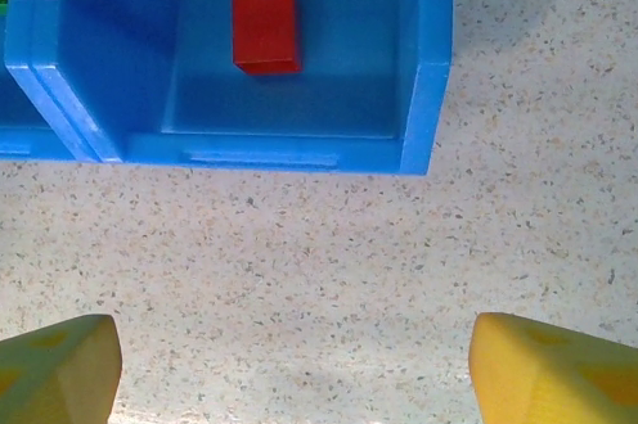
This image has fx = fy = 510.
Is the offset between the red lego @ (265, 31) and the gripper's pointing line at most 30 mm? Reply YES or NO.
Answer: YES
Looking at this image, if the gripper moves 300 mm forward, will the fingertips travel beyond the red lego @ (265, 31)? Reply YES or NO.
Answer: YES
